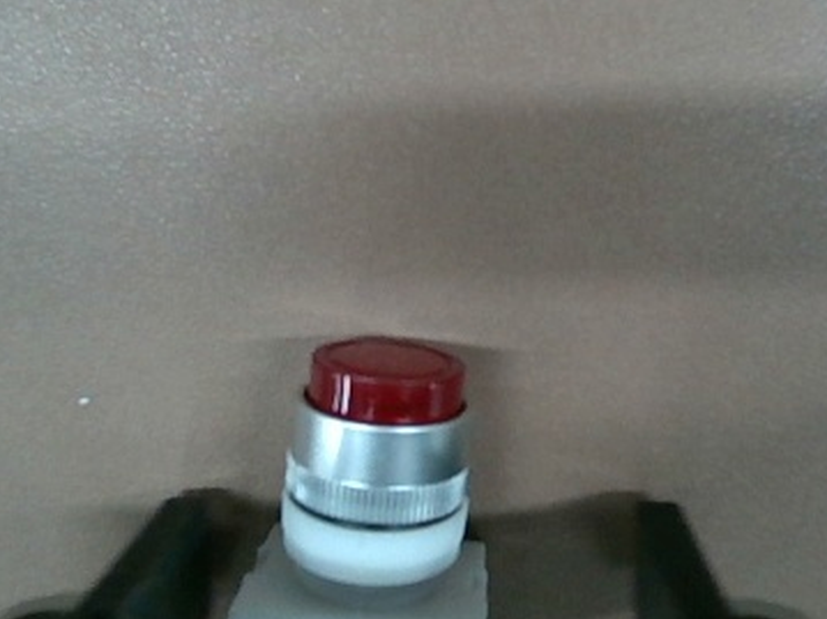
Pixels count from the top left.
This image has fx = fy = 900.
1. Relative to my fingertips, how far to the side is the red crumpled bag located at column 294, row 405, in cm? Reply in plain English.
I don't see any red crumpled bag in this image.
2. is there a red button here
Yes.
